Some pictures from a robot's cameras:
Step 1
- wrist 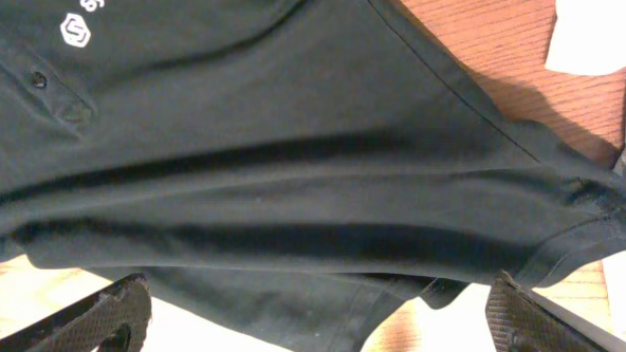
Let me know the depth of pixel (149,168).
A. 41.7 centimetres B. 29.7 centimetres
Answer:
B
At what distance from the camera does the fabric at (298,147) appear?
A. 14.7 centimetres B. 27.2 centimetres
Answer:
B
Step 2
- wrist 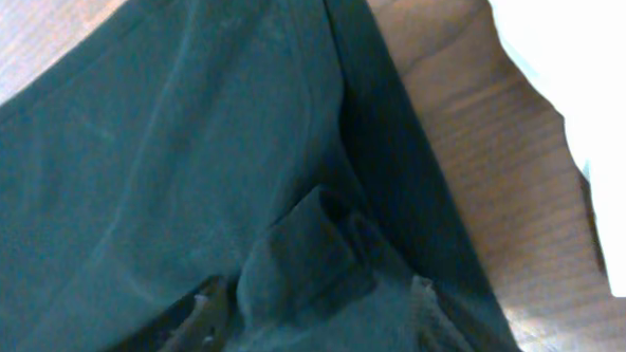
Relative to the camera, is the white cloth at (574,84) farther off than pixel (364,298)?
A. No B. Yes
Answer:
A
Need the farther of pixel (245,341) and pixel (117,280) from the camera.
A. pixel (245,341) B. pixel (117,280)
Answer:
B
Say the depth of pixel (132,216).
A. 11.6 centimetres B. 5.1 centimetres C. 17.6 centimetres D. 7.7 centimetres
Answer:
C
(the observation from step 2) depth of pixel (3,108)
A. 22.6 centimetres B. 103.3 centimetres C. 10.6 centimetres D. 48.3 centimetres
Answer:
A
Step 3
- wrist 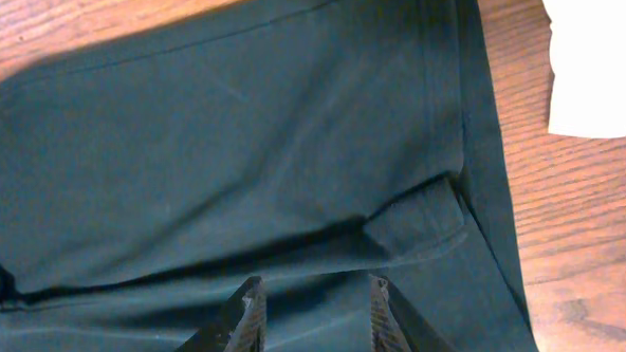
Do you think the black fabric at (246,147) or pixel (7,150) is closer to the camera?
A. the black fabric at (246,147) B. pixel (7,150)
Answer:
A
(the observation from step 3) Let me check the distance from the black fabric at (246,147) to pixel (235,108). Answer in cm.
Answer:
2.7 centimetres.
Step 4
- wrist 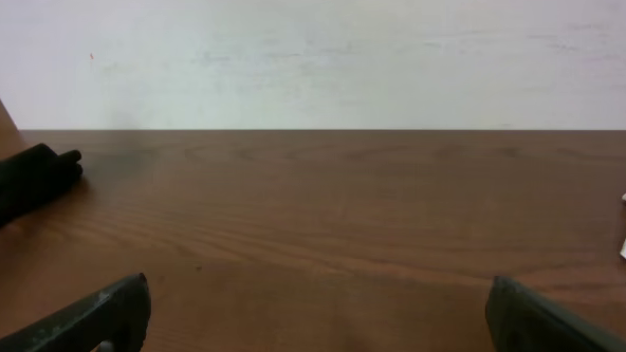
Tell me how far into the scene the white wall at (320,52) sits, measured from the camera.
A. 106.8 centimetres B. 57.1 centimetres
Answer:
B
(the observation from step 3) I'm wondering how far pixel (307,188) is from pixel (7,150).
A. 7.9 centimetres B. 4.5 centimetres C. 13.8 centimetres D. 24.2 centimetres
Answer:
D
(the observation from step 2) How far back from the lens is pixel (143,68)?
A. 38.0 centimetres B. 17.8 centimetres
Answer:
B
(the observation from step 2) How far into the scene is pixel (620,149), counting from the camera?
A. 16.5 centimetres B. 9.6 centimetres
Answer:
B
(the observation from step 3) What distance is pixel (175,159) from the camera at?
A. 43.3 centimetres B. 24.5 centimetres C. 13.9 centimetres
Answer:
B
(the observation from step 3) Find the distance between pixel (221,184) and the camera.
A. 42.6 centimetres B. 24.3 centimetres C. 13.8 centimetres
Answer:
B
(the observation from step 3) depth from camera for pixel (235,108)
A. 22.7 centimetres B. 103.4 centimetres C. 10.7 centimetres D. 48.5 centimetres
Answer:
A
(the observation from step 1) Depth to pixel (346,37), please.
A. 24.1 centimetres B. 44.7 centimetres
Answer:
A
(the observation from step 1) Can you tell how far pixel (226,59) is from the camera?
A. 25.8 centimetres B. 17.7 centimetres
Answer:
A
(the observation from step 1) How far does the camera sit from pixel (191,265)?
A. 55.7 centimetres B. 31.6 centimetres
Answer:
B
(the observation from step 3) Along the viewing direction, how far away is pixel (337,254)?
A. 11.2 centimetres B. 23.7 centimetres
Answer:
B
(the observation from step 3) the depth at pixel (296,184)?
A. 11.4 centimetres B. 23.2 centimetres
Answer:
B
